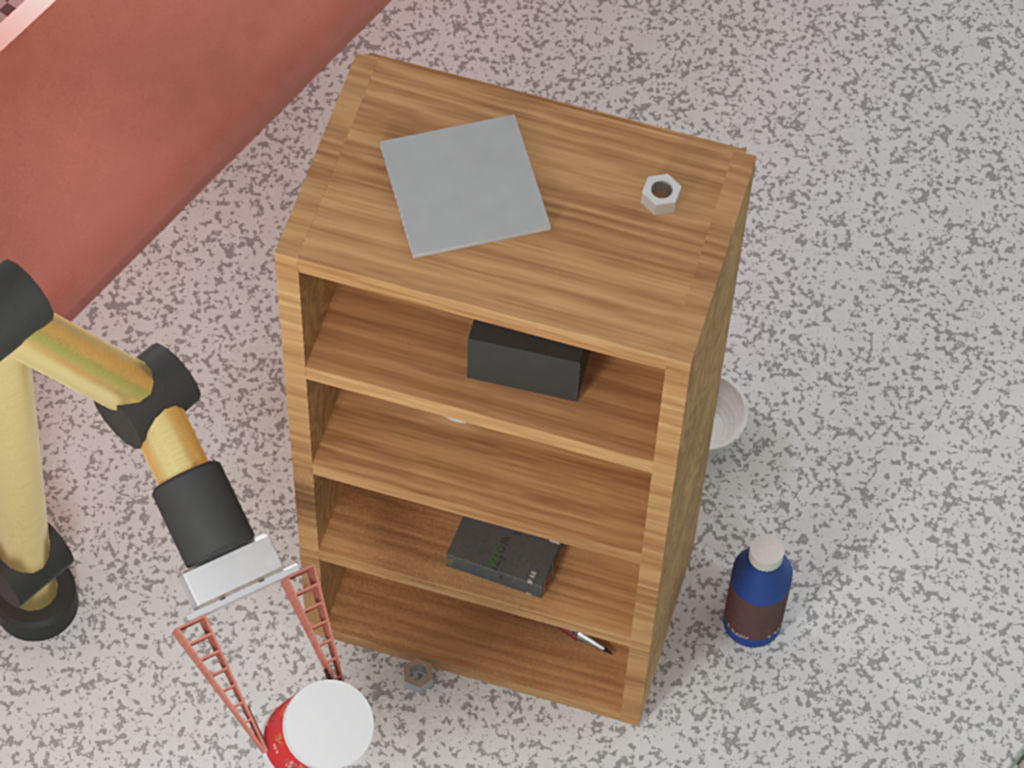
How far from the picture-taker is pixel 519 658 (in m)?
2.675

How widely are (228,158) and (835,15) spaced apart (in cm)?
64.7

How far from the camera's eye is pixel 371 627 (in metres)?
2.688

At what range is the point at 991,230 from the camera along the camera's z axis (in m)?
2.947

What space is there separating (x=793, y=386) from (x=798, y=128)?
30.5cm

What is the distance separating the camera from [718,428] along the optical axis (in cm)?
281.8

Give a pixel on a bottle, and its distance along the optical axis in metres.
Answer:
[319,727], 2.225 metres

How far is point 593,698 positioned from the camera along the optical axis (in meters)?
2.657

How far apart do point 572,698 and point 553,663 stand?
0.038m

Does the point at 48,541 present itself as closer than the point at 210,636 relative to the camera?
No

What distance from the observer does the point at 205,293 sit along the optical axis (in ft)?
9.475

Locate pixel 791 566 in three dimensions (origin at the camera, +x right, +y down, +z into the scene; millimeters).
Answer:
(249, 162, 2636)

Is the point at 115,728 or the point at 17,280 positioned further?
the point at 115,728

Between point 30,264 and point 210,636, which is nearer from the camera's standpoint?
point 210,636

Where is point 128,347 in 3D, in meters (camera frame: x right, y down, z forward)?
(-0.369, -0.035, 2.855)

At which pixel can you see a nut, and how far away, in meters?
(664, 186), 2.193 meters

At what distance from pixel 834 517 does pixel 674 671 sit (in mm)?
223

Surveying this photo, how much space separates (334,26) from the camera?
304.8 centimetres

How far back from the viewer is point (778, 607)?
2646 millimetres
